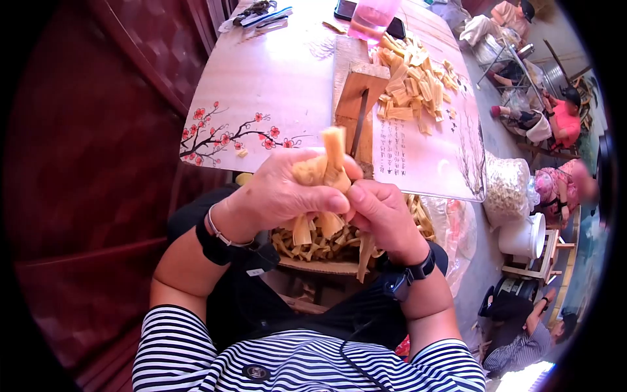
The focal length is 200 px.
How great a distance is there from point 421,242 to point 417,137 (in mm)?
185

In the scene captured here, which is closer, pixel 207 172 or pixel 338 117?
pixel 338 117

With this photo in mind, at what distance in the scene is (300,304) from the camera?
0.451 m

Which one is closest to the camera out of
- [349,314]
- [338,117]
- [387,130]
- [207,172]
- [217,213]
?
[217,213]

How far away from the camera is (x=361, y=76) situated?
0.175m

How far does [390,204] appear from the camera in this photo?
20.5 centimetres

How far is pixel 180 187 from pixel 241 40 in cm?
36.5

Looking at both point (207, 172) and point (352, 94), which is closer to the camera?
point (352, 94)

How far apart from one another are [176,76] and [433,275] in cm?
59.8

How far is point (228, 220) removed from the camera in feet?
0.637

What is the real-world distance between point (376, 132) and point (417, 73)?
14.4 cm

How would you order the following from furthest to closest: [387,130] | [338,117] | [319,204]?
1. [387,130]
2. [338,117]
3. [319,204]

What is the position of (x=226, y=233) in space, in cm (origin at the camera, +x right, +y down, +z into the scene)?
(-8.6, 5.5, 19.8)

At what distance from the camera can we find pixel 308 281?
2.345 feet

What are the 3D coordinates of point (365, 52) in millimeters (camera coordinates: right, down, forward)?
(102, -227, 289)

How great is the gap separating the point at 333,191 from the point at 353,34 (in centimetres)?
35.5

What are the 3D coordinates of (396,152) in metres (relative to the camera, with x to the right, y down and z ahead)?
(0.144, -0.048, 0.299)

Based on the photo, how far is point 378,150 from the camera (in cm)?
29.5

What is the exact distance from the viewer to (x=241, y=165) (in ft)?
0.890

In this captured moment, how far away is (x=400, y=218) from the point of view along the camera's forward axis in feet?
0.652

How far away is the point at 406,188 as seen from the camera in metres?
0.293

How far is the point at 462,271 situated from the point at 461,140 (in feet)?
1.651
